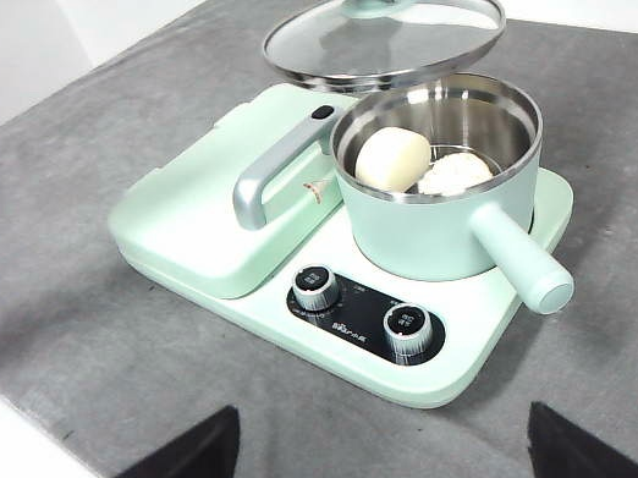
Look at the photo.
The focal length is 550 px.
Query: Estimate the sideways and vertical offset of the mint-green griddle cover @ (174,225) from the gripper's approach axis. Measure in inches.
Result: left by 7 in; down by 2 in
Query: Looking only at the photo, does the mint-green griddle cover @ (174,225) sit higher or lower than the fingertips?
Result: higher
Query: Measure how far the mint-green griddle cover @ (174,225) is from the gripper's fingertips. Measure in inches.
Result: 15 in
